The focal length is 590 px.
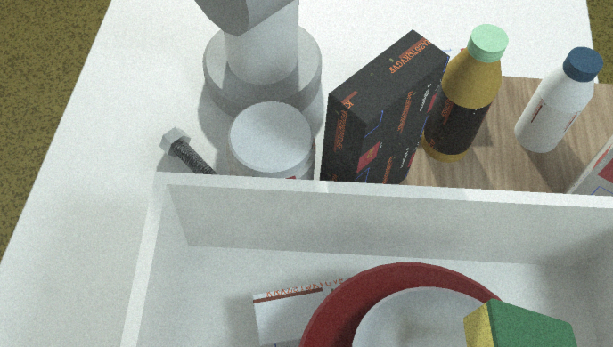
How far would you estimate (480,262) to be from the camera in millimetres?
543

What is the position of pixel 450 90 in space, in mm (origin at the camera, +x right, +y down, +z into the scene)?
(125, -72, 514)

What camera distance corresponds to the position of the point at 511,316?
0.399m

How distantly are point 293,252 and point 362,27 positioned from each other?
0.293 metres

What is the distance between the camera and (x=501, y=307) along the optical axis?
1.310 feet

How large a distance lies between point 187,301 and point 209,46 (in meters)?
0.265

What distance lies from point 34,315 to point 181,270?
0.428 feet

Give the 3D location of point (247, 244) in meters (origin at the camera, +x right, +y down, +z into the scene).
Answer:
(-0.053, 0.063, 0.533)

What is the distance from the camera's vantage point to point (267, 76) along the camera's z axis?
0.586 m

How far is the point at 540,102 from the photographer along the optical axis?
559mm

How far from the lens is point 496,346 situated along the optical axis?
380 millimetres

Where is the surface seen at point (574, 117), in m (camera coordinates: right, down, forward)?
(0.252, -0.052, 0.557)

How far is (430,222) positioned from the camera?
0.478m

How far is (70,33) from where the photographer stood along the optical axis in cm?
153.0

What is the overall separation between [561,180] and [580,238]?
11.5 centimetres

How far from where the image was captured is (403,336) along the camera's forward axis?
47.2cm

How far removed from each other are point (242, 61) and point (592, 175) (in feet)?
1.082
